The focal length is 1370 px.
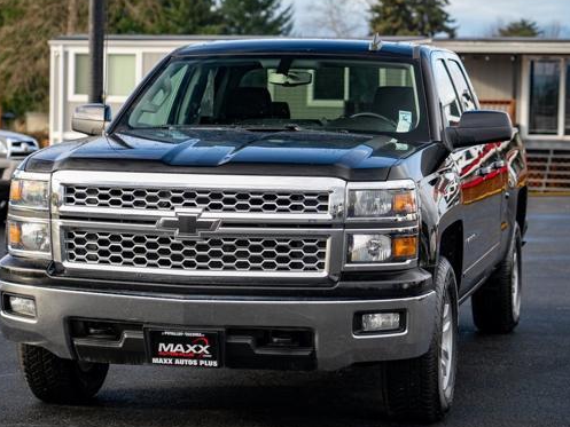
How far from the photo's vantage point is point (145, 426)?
21.5 ft

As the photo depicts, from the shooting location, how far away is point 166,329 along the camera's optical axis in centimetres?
603

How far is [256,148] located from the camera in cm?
630

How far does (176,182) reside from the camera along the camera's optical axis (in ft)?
19.8

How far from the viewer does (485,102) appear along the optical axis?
114 feet

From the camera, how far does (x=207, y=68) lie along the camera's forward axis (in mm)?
8028

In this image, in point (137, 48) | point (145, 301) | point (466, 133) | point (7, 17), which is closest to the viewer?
point (145, 301)

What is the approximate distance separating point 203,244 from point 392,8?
230 ft

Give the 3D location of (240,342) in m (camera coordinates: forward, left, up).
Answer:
(5.99, 0.20, -0.57)

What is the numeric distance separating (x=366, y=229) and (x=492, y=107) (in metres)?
29.4

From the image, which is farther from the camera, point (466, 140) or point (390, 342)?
point (466, 140)

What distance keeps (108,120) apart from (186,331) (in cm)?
208

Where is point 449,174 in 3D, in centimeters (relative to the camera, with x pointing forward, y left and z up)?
(708, -85, 20)

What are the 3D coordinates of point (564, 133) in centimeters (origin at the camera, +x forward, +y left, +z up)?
(3877, -791, 227)

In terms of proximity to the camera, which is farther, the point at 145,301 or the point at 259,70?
the point at 259,70

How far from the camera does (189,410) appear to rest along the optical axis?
6938 mm

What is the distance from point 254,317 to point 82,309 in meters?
0.79

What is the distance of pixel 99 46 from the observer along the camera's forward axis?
2225cm

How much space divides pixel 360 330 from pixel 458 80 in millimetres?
3367

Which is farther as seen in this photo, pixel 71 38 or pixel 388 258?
pixel 71 38

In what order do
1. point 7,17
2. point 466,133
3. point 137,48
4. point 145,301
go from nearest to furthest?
1. point 145,301
2. point 466,133
3. point 137,48
4. point 7,17

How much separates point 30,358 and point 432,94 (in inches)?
102

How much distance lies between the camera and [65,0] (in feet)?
201
